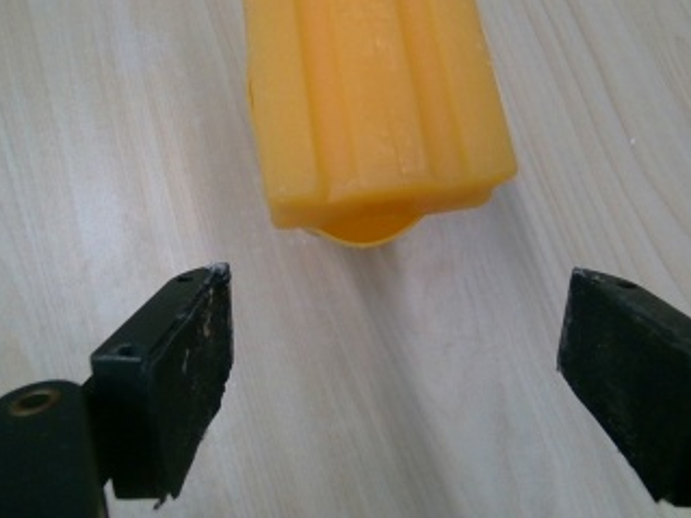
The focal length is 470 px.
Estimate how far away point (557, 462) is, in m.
0.199
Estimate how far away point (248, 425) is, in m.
0.192
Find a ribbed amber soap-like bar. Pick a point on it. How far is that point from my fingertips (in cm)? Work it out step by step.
Where the fingertips would meet: at (387, 285), depth ≈ 11.2 cm
Ribbed amber soap-like bar: at (384, 139), depth ≈ 13.0 cm
Forward = object depth − fingertip depth = 13.0 − 11.2 = 1.8 cm
Right of the fingertips ≈ 0.1 cm
Down from the fingertips ≈ -3.9 cm
Distance = √(forward² + right² + down²) = √(1.8² + 0.1² + (-3.9)²) = 4.3 cm
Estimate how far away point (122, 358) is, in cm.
6.3
